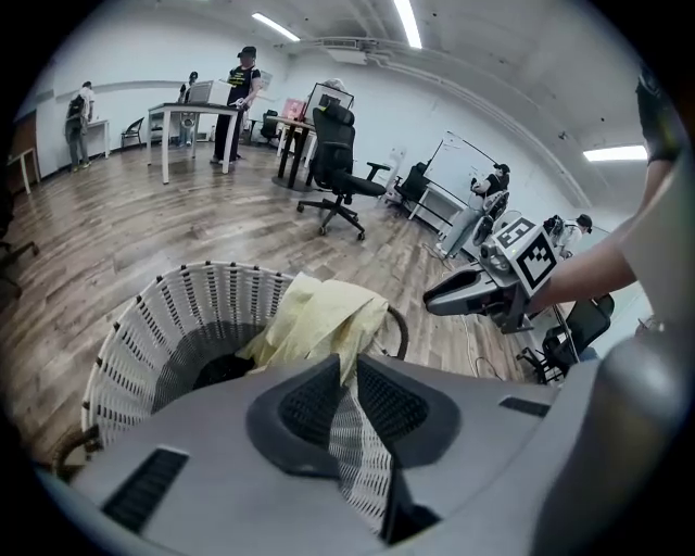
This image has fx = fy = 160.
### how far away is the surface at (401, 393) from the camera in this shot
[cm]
Around 6.8 cm.

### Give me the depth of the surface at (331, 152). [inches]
39.5 in, roughly.

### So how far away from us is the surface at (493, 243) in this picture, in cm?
About 18.7 cm from the camera.

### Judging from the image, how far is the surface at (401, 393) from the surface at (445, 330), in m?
About 1.187 m, straight-line.

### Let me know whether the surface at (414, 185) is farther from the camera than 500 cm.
No.

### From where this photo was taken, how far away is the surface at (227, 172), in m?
That's 1.462 m.

